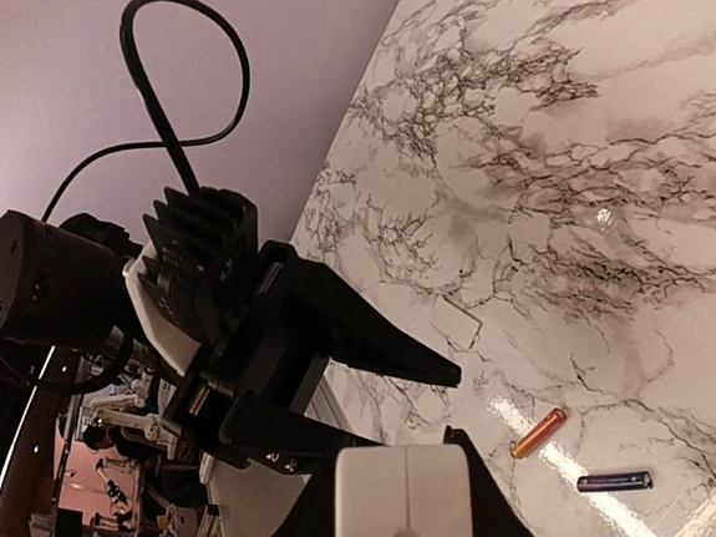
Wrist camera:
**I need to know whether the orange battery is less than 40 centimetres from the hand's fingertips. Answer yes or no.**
yes

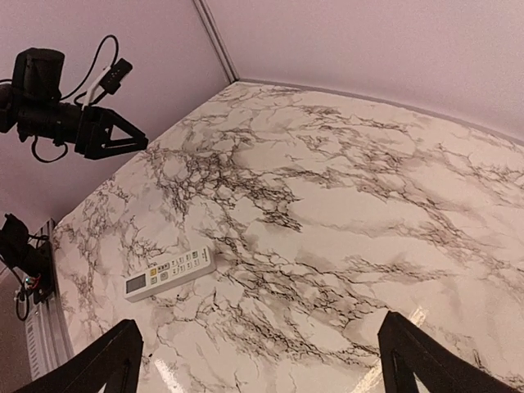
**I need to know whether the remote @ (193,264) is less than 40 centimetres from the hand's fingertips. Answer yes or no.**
yes

